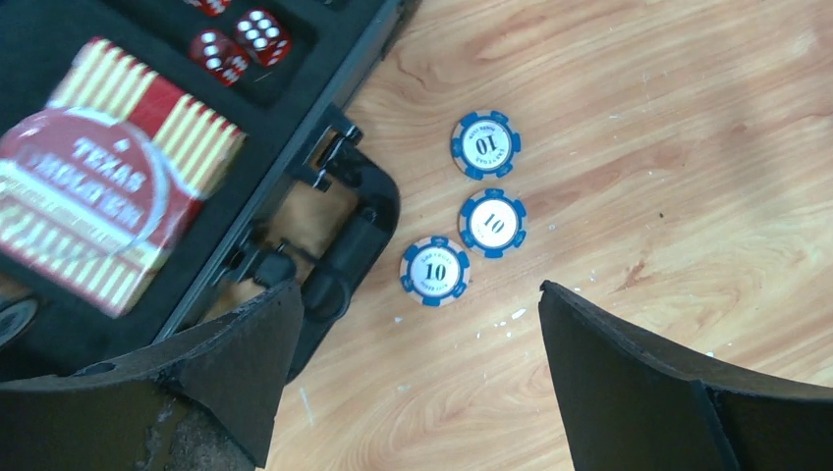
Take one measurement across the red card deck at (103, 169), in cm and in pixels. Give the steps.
Real size ≈ 9.0 cm
Opposite edges: (36, 269), (165, 79)
Size in the image = sqrt((165 - 36)^2 + (269 - 79)^2) = 230 px
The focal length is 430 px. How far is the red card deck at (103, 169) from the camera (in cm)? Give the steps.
Depth = focal length * real size / size in the image = 430 * 9.0 / 230 = 16.8 cm
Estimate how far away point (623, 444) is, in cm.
8.8
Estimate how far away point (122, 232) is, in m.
0.164
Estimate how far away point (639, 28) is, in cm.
24.6
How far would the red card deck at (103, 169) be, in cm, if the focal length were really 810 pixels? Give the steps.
Depth = focal length * real size / size in the image = 810 * 9.0 / 230 = 31.7 cm
